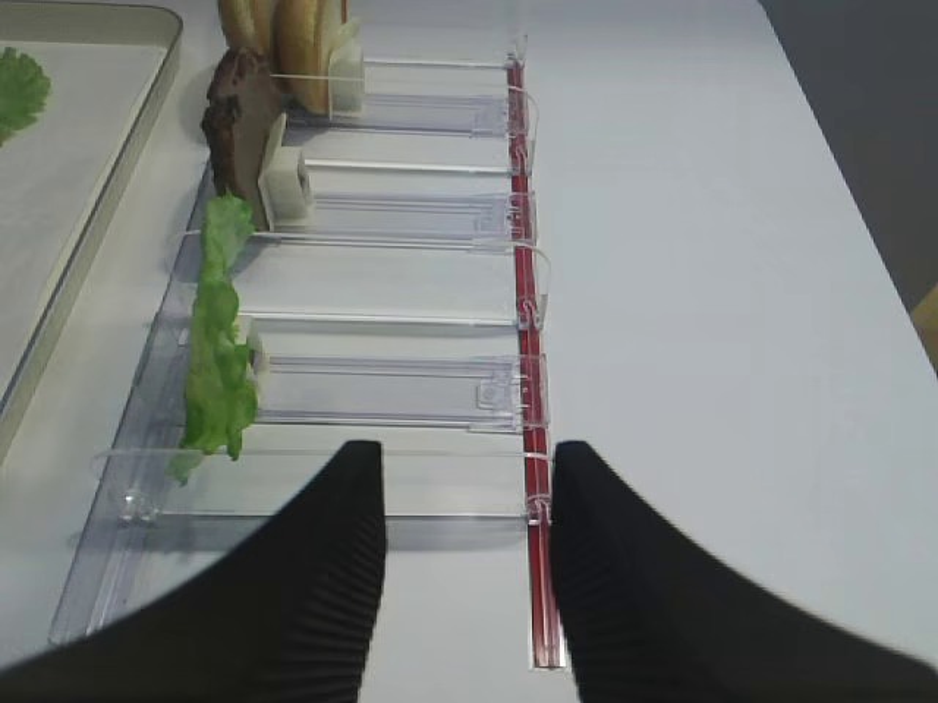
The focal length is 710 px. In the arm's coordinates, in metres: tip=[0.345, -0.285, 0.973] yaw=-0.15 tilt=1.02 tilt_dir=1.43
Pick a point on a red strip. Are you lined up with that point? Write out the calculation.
Red strip: pixel (545, 621)
Spot straight below the gripper: (475, 684)
Gap right in the picture ≈ 0.028 m
Gap up in the picture ≈ 0.022 m
Picture right, in the arm's axes = (cos(yaw), sin(yaw)) = (cos(-0.15), sin(-0.15)) = (0.989, -0.149)
Picture up, in the arm's axes = (-sin(yaw), cos(yaw)) = (0.149, 0.989)
Move = gap right · picture right + gap up · picture up = 0.028 · (0.989, -0.149) + 0.022 · (0.149, 0.989) = (0.031, 0.018) m
New position = tip + move = (0.345, -0.285) + (0.031, 0.018) = (0.376, -0.267) m
Distance to move = √(0.031² + 0.018²) = 0.036 m
Lined up (within 0.02 m)? 0.036 ≥ 0.02, so no
